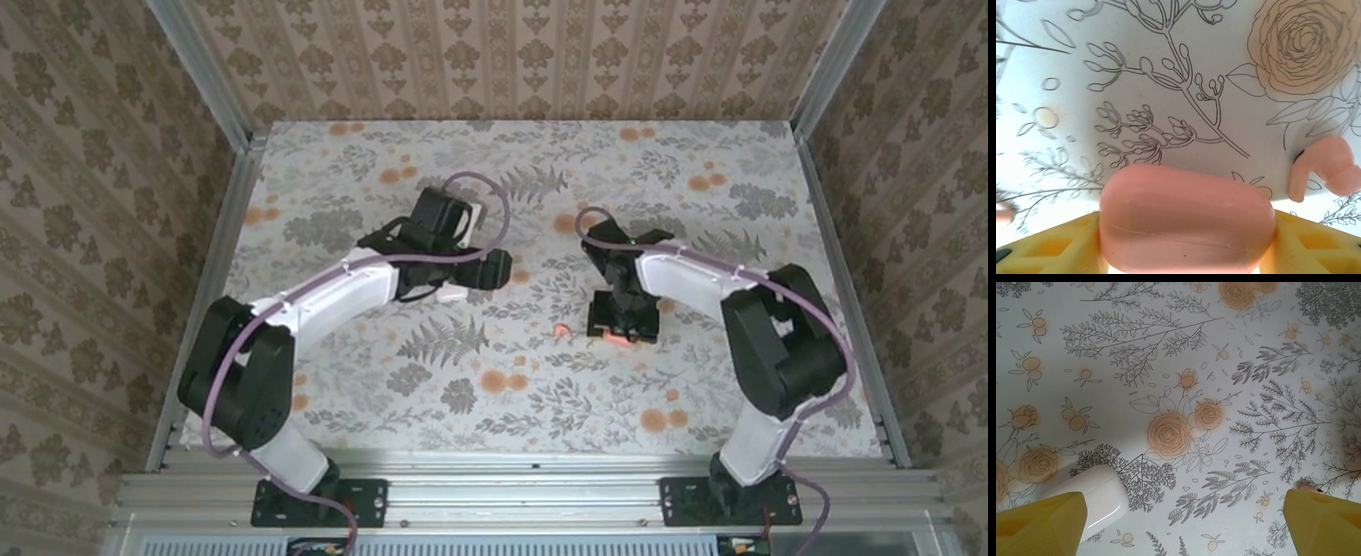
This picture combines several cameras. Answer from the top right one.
Tell me the distance from the viewpoint to the table at (1166, 57). (in millimeters) Tell me briefly.
I'd estimate 75 mm.
Tell me the distance from the viewpoint to the spot at pixel (1304, 158). (in millimeters) Tell me briefly.
Maybe 87 mm.
Give me the range from the camera to the spot at pixel (1010, 208). (in millimeters) Tell me briefly.
Approximately 102 mm.
Would you say the coral case at (1187, 199) lies more than 30 mm from where the camera is?
Yes.
what is distance of the spot at pixel (1100, 137) to the camera
(in millimeters) Tell me briefly.
The spot at pixel (1100, 137) sits about 87 mm away.
Work out how far the spot at pixel (1325, 101) is from the camera's viewpoint. (in millimeters) Tell me briefly.
82 mm from the camera.
Judging by depth only, is the spot at pixel (1075, 168) nearer to the viewer than the spot at pixel (1095, 14)?
No.
